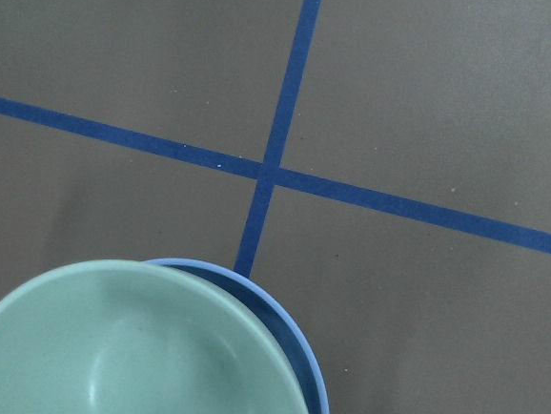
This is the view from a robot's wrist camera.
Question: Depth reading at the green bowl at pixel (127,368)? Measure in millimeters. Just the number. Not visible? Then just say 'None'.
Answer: 197

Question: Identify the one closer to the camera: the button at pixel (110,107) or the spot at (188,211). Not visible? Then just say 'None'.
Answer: None

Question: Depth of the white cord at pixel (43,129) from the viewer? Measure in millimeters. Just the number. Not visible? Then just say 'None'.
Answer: None

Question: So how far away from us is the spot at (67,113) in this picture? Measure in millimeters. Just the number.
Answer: 268

